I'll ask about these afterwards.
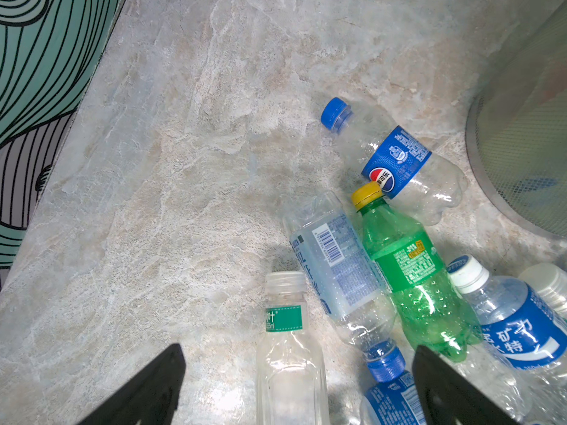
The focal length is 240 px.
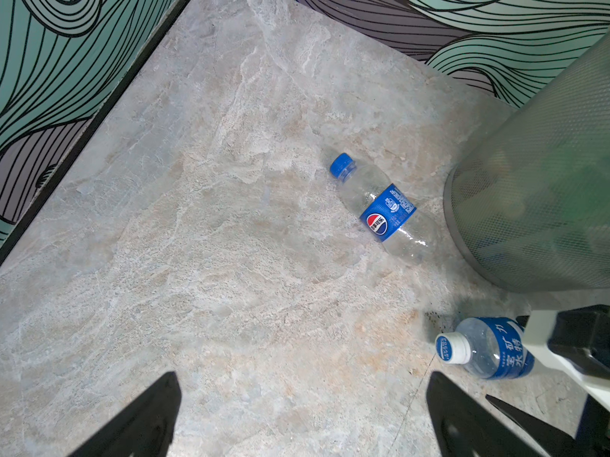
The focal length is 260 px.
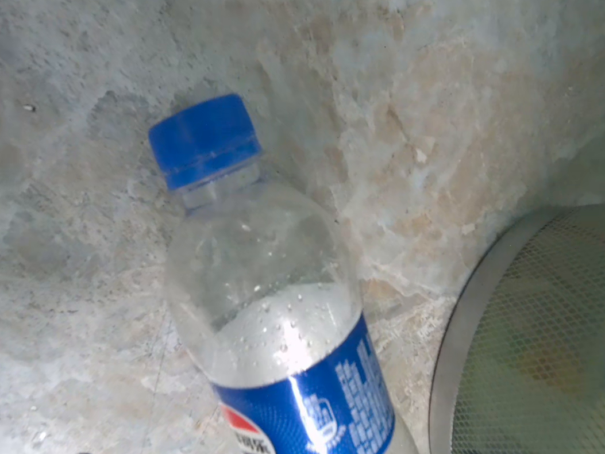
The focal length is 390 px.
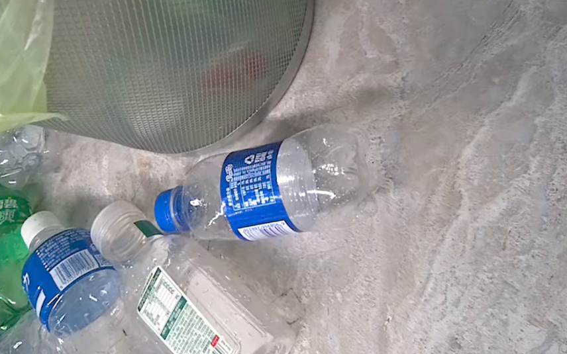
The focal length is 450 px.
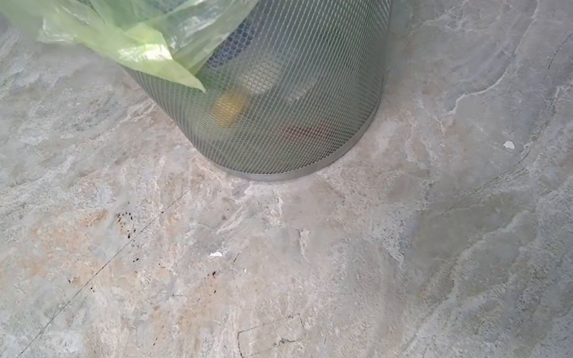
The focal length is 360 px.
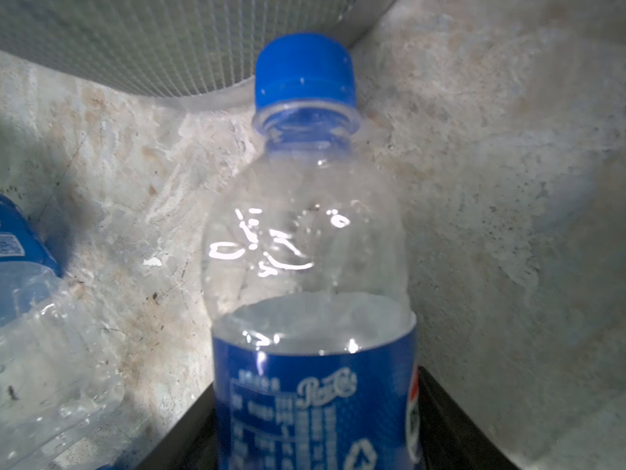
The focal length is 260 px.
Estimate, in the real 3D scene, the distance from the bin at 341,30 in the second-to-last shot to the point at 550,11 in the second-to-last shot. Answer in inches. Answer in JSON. {"value_in": 11.2}
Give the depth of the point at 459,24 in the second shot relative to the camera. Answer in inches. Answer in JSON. {"value_in": 17.5}
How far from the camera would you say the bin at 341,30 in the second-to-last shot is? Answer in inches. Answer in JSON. {"value_in": 8.6}
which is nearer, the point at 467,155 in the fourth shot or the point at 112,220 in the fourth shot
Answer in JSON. {"value": "point at 467,155 in the fourth shot"}
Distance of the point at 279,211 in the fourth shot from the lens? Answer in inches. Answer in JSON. {"value_in": 10.5}
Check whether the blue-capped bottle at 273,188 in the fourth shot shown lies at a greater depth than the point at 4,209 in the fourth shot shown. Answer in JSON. {"value": false}
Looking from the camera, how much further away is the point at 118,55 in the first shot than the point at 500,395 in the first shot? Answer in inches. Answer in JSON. {"value_in": 5.6}
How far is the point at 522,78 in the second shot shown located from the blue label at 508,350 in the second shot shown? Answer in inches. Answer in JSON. {"value_in": 18.8}
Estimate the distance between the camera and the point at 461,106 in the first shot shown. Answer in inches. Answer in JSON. {"value_in": 11.4}
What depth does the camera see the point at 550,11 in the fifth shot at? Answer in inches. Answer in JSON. {"value_in": 14.4}
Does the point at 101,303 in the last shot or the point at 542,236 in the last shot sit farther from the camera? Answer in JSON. {"value": "point at 101,303 in the last shot"}
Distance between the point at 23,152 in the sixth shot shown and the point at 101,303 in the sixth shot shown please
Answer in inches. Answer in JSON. {"value_in": 3.7}
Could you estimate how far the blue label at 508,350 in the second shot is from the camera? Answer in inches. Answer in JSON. {"value_in": 10.4}
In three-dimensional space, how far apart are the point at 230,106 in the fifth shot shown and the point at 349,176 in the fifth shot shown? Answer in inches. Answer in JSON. {"value_in": 5.6}
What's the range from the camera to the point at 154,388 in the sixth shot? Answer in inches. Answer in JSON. {"value_in": 5.5}
